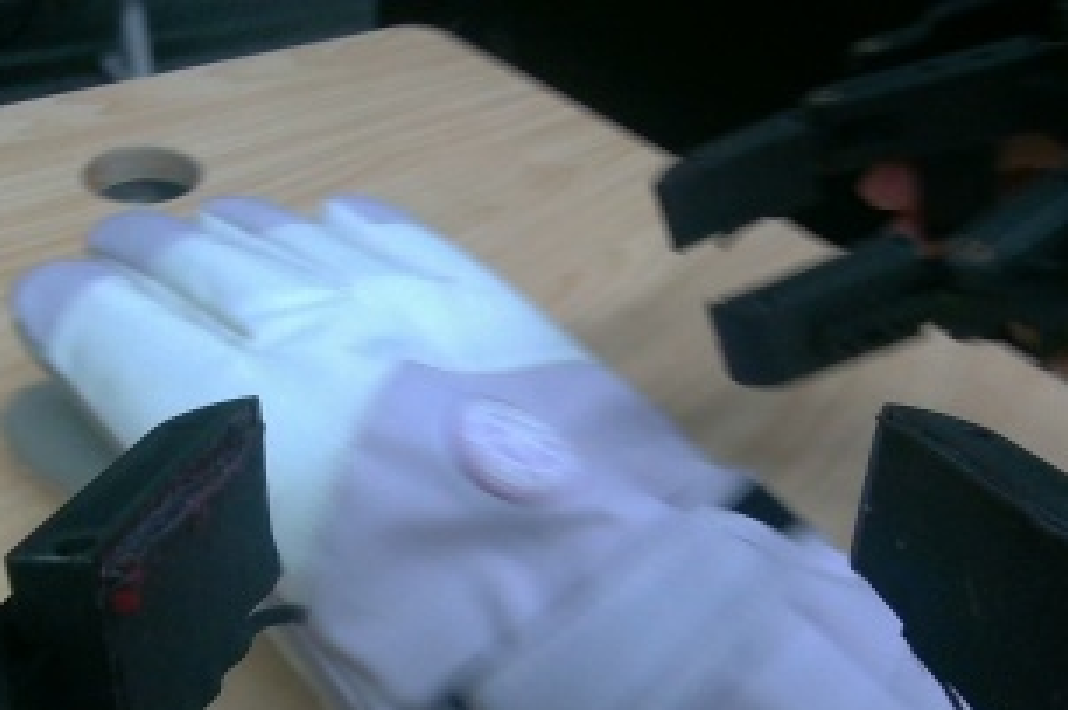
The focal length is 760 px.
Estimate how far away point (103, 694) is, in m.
0.064
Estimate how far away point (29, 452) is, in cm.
21.3
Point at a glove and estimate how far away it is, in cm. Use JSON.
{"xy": [604, 662], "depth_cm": 13.8}
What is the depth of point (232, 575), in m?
0.084
